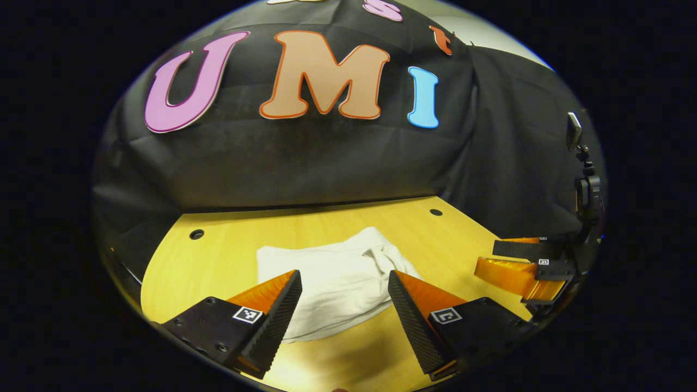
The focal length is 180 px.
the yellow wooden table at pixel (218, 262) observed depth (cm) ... 30.9
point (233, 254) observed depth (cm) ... 34.5
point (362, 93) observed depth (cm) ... 38.6
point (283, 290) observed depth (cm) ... 10.3
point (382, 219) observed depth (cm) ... 55.7
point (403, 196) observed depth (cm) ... 65.1
